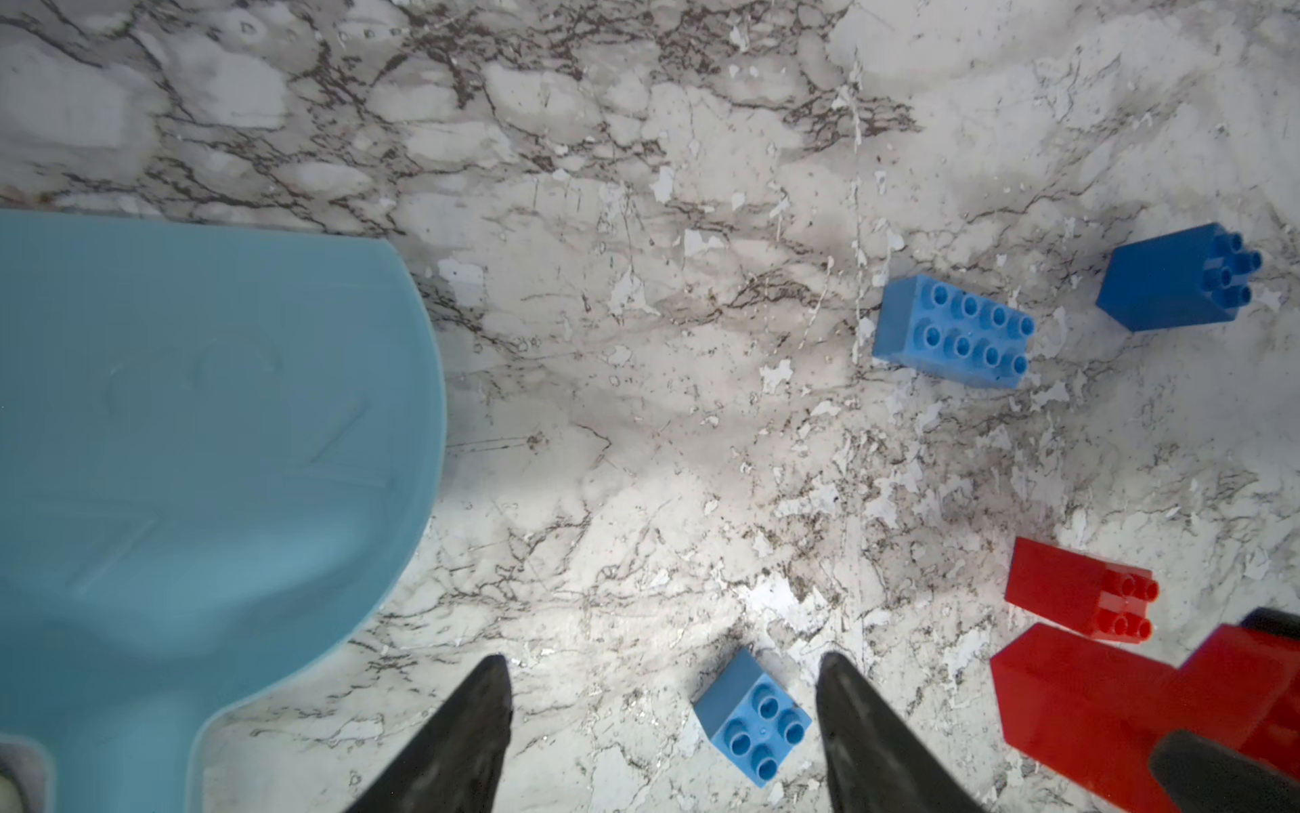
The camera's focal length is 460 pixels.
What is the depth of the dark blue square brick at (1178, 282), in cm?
20.6
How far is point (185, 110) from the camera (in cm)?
13.9
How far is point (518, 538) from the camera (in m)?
0.17
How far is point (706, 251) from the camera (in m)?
0.18
